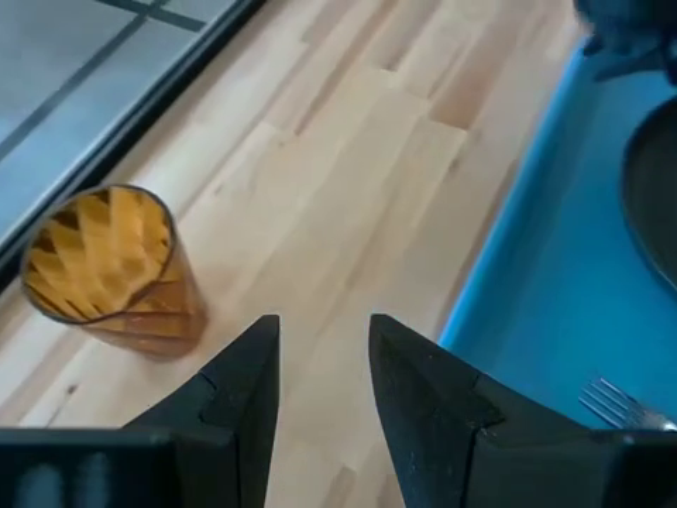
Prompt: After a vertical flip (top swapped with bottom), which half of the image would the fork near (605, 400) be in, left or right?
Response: Right

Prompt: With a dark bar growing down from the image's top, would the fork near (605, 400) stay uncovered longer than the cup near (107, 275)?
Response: Yes

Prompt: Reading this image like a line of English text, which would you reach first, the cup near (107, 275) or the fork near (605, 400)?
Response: The cup

